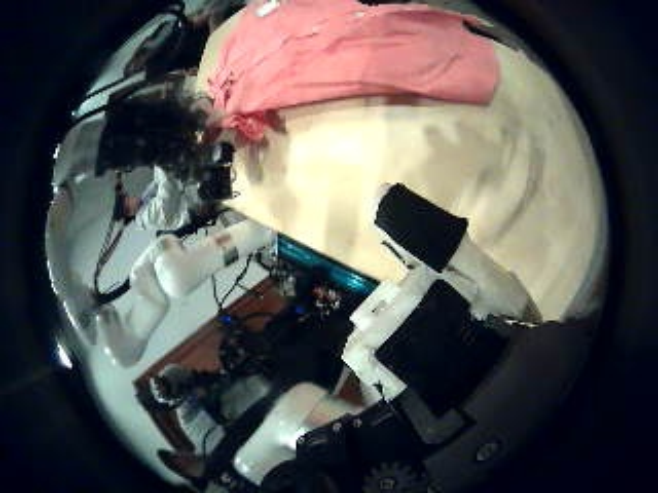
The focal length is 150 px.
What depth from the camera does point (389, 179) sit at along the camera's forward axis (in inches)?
7.46

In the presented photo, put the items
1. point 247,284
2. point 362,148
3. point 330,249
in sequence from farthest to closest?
point 247,284 > point 330,249 > point 362,148

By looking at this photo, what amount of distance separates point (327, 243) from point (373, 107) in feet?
0.767

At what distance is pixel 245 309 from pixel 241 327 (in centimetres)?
158.3

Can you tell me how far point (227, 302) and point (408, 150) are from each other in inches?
74.91

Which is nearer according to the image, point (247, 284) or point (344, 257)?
point (344, 257)

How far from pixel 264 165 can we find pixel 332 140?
16.6cm

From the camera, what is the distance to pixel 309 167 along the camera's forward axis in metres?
0.245

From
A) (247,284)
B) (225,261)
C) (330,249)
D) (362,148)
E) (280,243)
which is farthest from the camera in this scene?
(247,284)

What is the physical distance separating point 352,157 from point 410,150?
7.9cm

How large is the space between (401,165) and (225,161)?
0.877 feet

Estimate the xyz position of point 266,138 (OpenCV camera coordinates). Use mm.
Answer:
(-114, -206, 261)

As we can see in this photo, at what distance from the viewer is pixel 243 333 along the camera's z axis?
237 millimetres

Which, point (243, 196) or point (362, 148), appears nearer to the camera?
point (362, 148)

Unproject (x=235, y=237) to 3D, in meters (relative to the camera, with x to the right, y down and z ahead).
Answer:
(-0.226, -0.013, 0.365)

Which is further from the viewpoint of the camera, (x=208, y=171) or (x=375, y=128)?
(x=208, y=171)

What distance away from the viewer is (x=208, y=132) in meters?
0.173

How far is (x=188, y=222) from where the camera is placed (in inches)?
44.19

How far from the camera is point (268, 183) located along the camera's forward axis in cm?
31.2

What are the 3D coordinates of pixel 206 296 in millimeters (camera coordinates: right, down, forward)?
(-1284, 601, 1389)

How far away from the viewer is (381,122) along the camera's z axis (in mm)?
159

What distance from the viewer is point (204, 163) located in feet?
0.635

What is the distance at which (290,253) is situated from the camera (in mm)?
456
